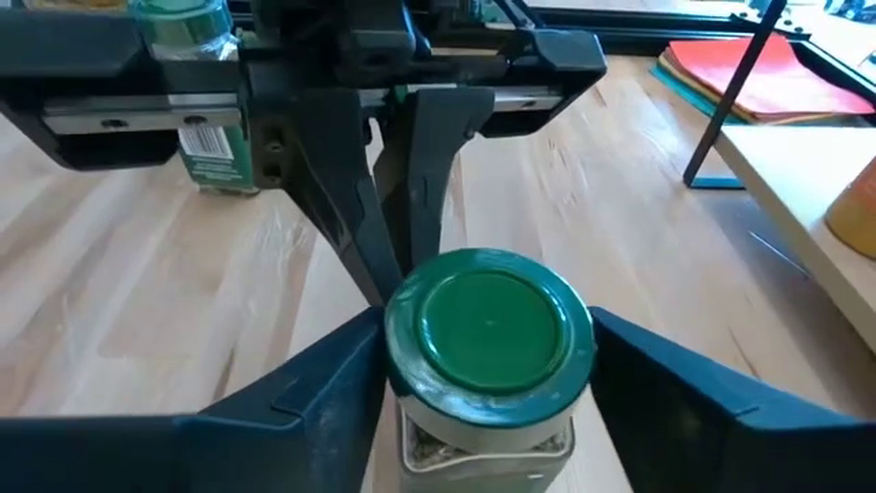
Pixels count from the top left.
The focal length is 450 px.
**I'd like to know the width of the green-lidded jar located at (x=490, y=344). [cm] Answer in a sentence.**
In reality, the green-lidded jar located at (x=490, y=344) is 4.1 cm wide.

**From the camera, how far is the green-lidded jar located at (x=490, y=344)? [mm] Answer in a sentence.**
The camera sees the green-lidded jar located at (x=490, y=344) at a depth of 89 mm.

